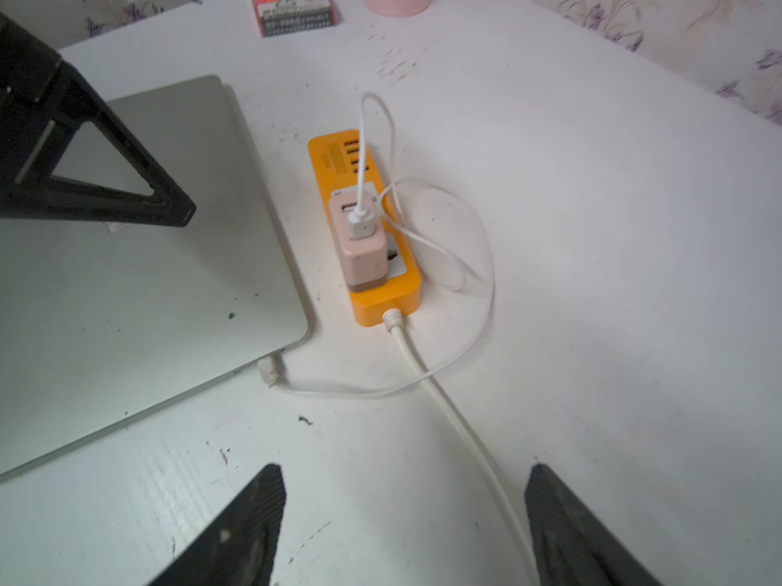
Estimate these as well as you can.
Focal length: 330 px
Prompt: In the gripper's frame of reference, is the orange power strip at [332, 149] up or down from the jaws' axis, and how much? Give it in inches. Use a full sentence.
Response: The up/down move of the end effector in its own frame that lines it up with the orange power strip at [332, 149] is 2.6 inches up.

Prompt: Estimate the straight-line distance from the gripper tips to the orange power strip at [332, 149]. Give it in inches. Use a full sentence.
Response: The orange power strip at [332, 149] is located 10.3 inches from the end effector's fingertips.

